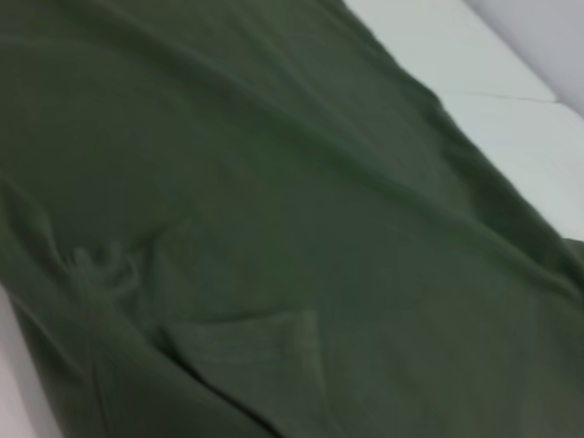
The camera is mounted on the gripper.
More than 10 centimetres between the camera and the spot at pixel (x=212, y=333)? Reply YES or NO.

YES

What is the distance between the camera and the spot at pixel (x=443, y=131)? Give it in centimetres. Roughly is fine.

56 centimetres.

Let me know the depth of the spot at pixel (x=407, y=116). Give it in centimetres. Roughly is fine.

It's 56 centimetres away.

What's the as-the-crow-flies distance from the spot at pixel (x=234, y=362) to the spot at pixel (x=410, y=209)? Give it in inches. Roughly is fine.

About 8 inches apart.

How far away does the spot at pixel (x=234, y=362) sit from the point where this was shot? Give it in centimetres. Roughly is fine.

The spot at pixel (x=234, y=362) sits about 28 centimetres away.

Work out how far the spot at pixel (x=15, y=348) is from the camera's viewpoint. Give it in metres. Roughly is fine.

About 0.24 metres from the camera.

